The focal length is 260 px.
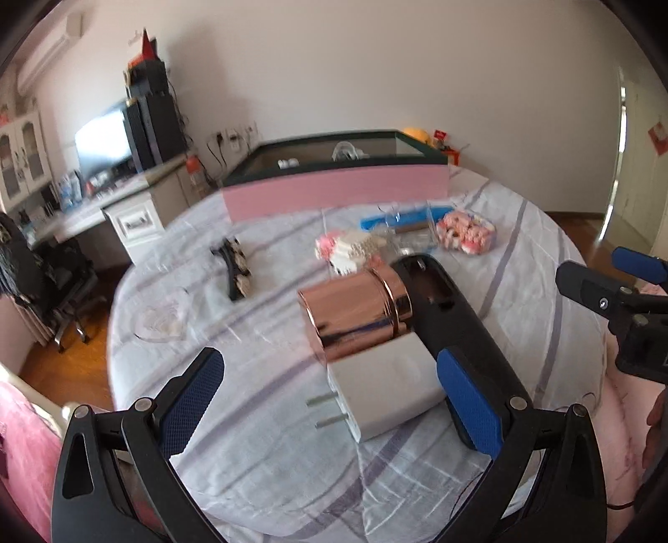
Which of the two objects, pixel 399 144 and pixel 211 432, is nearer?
pixel 211 432

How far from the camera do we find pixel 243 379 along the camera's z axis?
13.3 cm

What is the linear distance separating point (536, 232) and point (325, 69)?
130.2 centimetres

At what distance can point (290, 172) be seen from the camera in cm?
27.4

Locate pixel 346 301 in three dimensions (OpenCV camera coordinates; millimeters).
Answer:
(9, 13, 125)

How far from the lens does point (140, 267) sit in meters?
0.250

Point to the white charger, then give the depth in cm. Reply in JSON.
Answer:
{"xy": [384, 389], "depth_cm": 10.3}

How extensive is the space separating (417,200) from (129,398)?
352 mm

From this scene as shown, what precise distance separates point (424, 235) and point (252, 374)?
17.6 centimetres

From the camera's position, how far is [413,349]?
0.118 metres

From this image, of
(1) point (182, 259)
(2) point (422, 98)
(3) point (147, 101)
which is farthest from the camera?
(2) point (422, 98)

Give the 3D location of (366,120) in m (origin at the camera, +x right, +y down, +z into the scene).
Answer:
(0.206, -0.829, 1.193)

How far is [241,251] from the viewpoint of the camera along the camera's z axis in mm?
245

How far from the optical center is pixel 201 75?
0.937 meters

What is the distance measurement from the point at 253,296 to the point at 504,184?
192.6 centimetres

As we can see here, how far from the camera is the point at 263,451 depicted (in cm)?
9.9

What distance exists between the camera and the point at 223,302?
0.187 metres

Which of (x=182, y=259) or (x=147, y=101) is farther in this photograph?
(x=147, y=101)
